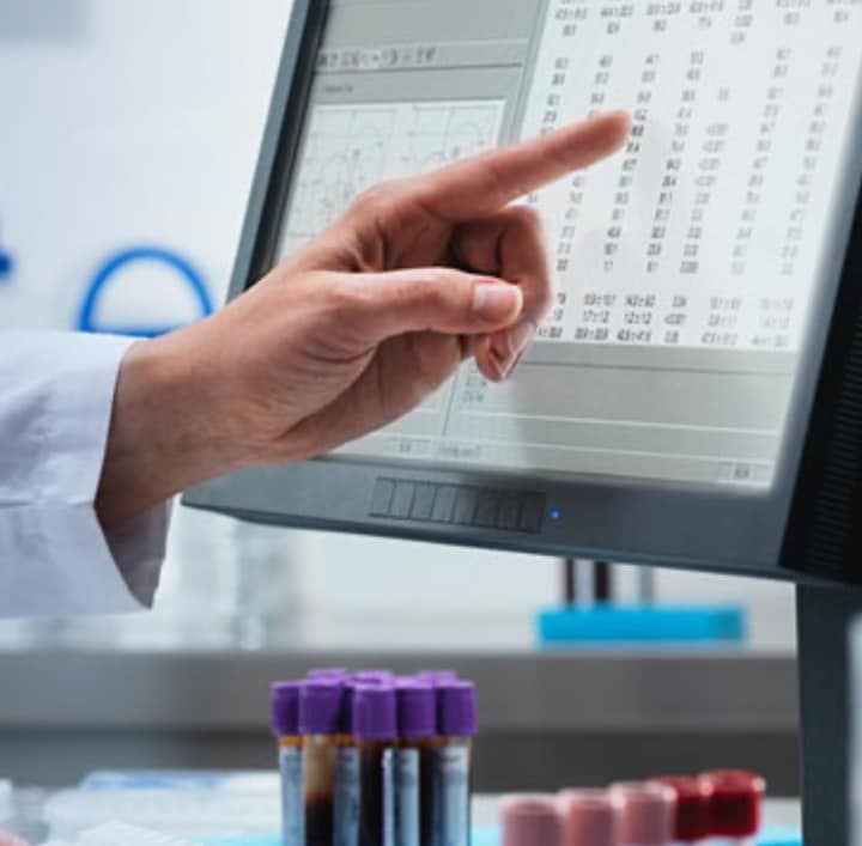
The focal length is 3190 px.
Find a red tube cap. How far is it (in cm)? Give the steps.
Location: (735, 802)
Opposite edges: (729, 770), (741, 837)
Apparent size = sqrt((741 - 729)**2 + (837 - 770)**2) = 68 px
Actual size ~ 2.0 cm
Depth = focal length * actual size / apparent size = 3190 * 2.0 / 68 = 93.8 cm
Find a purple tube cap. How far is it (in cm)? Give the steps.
Location: (374, 712)
Opposite edges: (371, 685), (377, 740)
Apparent size = sqrt((377 - 371)**2 + (740 - 685)**2) = 55 px
Actual size ~ 1.8 cm
Depth = focal length * actual size / apparent size = 3190 * 1.8 / 55 = 104.4 cm
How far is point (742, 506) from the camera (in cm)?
90.6
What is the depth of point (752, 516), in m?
0.90
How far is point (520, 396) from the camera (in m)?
0.97
